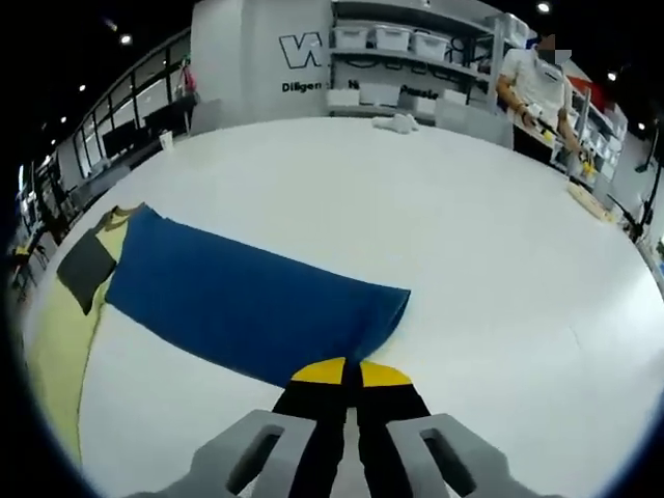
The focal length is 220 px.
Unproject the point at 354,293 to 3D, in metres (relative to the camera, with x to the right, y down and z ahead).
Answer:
(0.007, 0.025, 0.162)

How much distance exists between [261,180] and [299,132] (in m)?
0.34

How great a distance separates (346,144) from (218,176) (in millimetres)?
281

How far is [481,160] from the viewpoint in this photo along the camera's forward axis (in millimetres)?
466

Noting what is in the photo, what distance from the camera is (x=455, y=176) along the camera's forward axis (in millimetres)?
345

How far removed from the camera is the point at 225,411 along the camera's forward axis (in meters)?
0.10

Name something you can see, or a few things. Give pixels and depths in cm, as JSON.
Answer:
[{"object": "blue sleeve", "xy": [248, 307], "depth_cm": 15.1}]

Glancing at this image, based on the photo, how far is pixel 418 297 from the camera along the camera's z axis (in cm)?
16.3

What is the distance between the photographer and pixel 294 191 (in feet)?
0.92

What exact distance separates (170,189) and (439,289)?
48.2 centimetres

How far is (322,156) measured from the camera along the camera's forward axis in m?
0.38

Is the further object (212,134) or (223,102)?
(223,102)

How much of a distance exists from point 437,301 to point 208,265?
0.671 ft

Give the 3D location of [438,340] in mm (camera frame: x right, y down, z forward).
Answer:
(65, 57, 136)

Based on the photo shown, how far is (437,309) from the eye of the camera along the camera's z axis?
154 millimetres

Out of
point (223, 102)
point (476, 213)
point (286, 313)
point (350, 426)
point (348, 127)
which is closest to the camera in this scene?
point (350, 426)

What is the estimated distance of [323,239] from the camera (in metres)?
0.21

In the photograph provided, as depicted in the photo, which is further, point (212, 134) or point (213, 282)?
point (212, 134)
